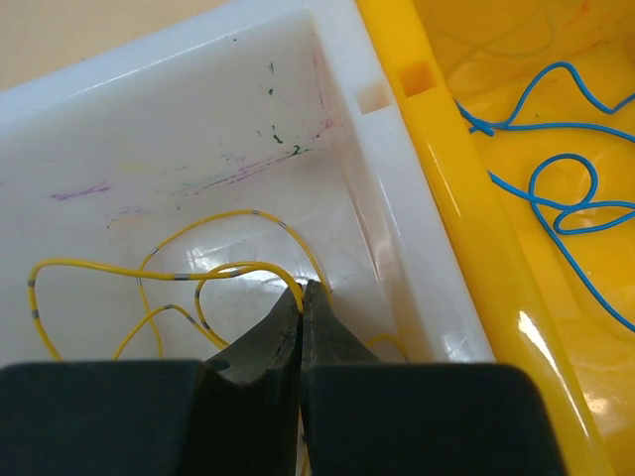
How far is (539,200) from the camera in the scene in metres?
0.140

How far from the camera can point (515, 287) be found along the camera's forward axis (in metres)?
0.071

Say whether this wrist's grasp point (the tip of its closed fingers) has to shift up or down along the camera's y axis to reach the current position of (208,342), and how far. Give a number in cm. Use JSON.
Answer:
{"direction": "down", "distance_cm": 2.0}

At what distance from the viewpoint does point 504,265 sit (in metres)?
0.072

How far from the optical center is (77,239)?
0.135 m

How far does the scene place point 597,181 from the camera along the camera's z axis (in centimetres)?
14.2

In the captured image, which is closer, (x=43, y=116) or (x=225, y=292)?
(x=43, y=116)

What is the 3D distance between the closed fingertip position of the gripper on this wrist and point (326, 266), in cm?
1.2

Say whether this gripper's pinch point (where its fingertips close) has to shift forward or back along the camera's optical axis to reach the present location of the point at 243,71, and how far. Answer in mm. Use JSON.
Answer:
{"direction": "back", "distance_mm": 52}

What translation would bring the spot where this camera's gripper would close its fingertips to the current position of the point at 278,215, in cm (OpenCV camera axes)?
(-1.1, -2.9, 0.7)

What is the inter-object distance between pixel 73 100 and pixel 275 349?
73mm

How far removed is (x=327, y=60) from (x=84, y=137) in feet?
0.215

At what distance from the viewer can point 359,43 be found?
84mm

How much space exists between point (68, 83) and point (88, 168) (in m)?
0.030

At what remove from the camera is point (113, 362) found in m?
0.034

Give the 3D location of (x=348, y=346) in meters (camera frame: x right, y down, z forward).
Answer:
(0.006, 0.023, 0.086)

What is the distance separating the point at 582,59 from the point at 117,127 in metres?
0.164

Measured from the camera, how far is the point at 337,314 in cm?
14.8

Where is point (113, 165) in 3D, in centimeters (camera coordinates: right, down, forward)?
(-6.2, -2.3, 11.7)

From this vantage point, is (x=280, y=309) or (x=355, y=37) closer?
(x=355, y=37)

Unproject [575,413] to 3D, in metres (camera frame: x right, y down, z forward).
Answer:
(0.044, 0.029, 0.066)

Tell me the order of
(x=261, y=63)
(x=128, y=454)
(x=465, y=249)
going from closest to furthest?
(x=128, y=454) → (x=465, y=249) → (x=261, y=63)

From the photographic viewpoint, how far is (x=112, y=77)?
89mm

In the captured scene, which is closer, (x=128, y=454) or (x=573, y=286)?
(x=128, y=454)

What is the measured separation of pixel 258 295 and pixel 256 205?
3.6cm

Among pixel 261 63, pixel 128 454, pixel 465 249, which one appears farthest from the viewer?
pixel 261 63
